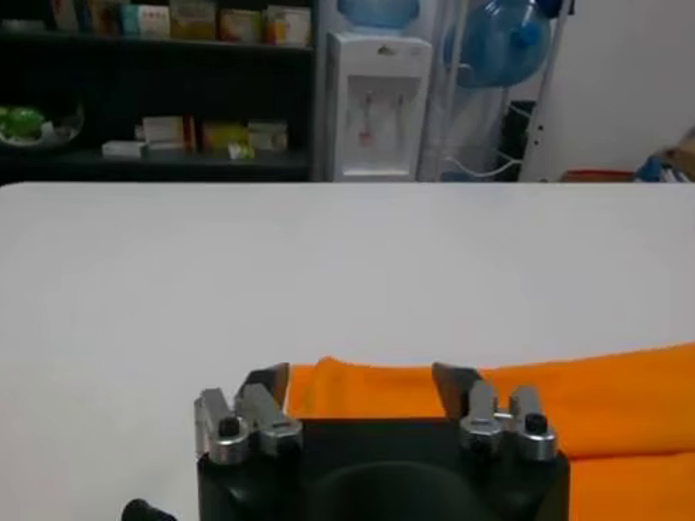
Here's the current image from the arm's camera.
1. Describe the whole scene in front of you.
A black gripper with metal linkages is over a white table, with orange fabric lying just beyond and to the right of it. Behind the table are dark shelves holding small boxes, and a white water dispenser. A large blue water bottle sits on a rack beside the dispenser, against a pale wall.
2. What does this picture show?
It shows your black gripper near a piece of orange fabric on a white table, with shelves and a water dispenser in the background.
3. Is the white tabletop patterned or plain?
Plain, with no pattern
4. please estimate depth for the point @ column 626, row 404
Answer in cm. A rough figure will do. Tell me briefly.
Around 29 cm.
